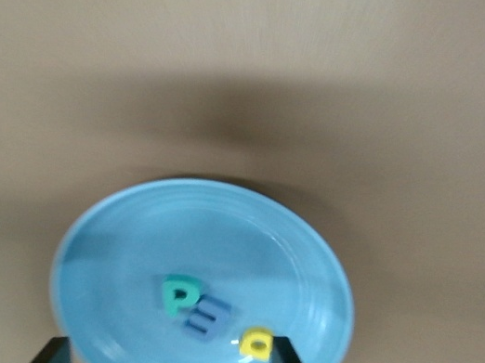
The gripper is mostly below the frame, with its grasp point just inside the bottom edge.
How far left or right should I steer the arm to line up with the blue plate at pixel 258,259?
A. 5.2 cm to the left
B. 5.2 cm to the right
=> B
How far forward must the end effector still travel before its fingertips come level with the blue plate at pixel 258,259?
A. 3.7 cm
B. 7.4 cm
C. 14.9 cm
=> B
